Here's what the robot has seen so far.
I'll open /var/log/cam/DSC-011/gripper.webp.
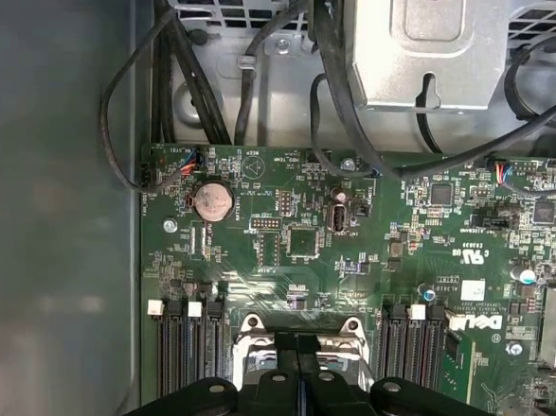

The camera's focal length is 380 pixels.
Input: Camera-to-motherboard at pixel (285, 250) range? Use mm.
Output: roughly 207 mm
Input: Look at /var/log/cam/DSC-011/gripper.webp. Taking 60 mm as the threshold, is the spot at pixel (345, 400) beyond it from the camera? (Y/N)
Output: Y
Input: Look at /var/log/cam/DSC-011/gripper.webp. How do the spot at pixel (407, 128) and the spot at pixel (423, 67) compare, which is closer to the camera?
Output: the spot at pixel (423, 67)
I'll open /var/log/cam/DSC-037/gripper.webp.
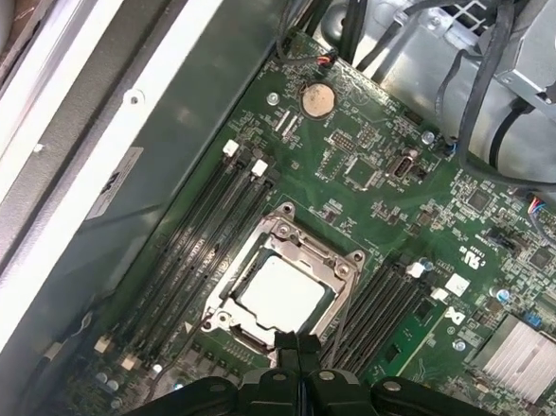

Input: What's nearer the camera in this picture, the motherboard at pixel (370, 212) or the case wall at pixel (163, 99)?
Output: the case wall
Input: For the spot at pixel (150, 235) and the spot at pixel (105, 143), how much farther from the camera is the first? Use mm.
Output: roughly 159 mm
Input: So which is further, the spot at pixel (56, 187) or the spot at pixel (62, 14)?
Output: the spot at pixel (62, 14)
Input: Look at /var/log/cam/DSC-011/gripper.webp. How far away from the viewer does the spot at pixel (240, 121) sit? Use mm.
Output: roughly 211 mm
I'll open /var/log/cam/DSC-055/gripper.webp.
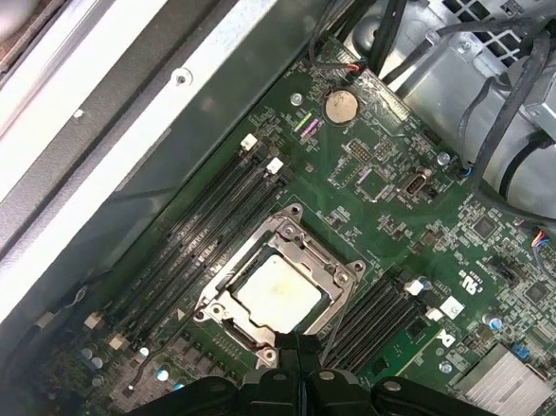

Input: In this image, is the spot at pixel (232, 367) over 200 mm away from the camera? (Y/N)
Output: Y
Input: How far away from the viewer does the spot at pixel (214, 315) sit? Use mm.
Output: roughly 247 mm
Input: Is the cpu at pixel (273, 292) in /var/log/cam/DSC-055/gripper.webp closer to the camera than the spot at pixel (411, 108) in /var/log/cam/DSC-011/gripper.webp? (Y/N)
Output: N
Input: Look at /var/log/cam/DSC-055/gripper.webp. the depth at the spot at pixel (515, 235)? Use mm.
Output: roughly 249 mm
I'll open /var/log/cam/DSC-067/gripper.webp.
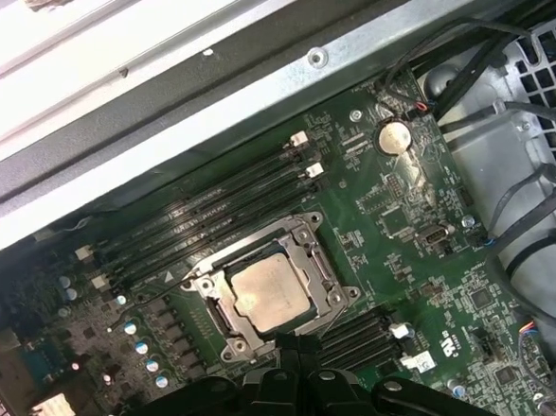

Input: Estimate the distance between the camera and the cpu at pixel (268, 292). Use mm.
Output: roughly 242 mm
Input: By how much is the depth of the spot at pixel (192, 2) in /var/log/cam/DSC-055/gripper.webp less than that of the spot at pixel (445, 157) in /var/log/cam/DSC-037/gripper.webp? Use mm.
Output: 155 mm
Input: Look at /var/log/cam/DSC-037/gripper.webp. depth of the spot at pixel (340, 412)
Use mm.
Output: roughly 91 mm
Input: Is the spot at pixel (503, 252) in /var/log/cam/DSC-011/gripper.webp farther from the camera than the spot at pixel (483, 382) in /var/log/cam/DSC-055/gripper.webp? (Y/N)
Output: N
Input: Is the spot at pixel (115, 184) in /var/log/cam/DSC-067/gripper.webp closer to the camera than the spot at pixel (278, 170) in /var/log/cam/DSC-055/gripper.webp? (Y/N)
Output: Y
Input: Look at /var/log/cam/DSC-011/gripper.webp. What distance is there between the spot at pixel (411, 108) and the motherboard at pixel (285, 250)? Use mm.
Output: roughly 109 mm
